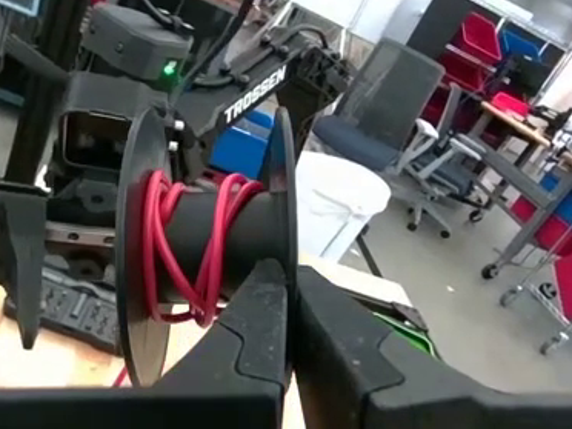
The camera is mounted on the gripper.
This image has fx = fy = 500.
how much further back is the point at (465, 154) compared to the spool at (196, 249) -> 3.71 meters
Which has the larger depth value, the point at (149, 289) or the point at (466, 343)? -> the point at (466, 343)
If I'm looking through this camera, how far away is the point at (331, 3)? -> 4.79 meters
Quick one: the point at (337, 29) or the point at (157, 197), which is farther out from the camera? -> the point at (337, 29)
What is the depth value of the point at (136, 71)? -> 0.30 meters
